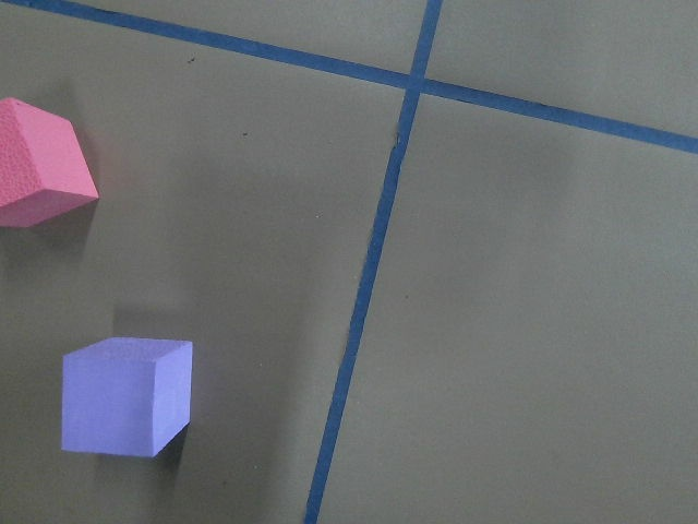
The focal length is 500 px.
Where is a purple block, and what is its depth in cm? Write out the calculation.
Position in the image: (127, 394)
Edges: (61, 393), (190, 400)
Apparent size = √((190 − 61)² + (400 − 393)²) = 129 px
Physical size ≈ 8.3 cm
Distance from the camera = focal length × physical size ÷ apparent size = 500 × 8.3 ÷ 129 = 32.2 cm
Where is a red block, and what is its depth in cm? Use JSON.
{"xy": [39, 165], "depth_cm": 30.9}
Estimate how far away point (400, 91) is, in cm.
35.1
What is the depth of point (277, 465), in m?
0.37
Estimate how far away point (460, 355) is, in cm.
35.6
